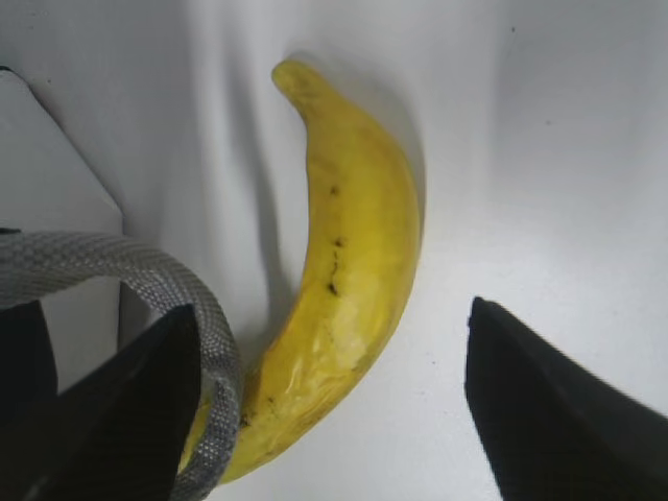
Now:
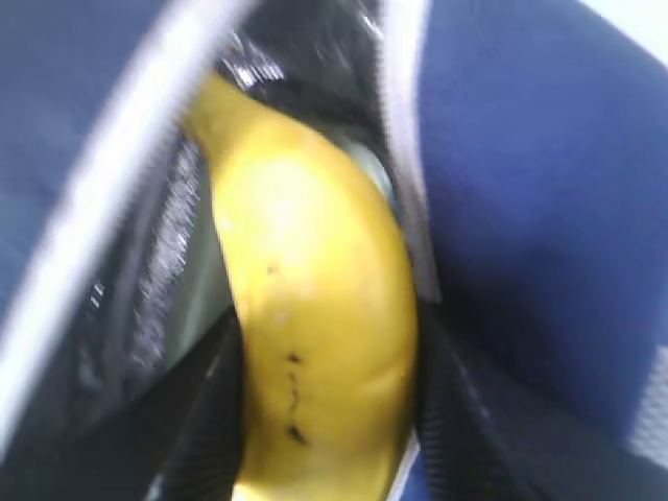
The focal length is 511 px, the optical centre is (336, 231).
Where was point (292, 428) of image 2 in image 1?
moved
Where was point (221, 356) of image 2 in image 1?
on the gripper
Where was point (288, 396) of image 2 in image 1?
moved
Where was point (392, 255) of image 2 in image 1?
moved
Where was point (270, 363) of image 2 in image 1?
moved
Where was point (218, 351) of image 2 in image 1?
on the gripper
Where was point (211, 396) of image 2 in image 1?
on the gripper
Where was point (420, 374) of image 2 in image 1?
on the gripper
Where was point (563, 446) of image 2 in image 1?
on the gripper
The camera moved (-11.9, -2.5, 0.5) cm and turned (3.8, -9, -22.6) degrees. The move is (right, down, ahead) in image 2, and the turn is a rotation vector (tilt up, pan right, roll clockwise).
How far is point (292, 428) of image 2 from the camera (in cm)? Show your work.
In image 1: it moved, so can't triangulate
Estimated depth ≈ 9.4 cm
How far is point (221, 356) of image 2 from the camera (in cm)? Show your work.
In image 1: it moves with the camera, so can't triangulate
Estimated depth ≈ 9.2 cm
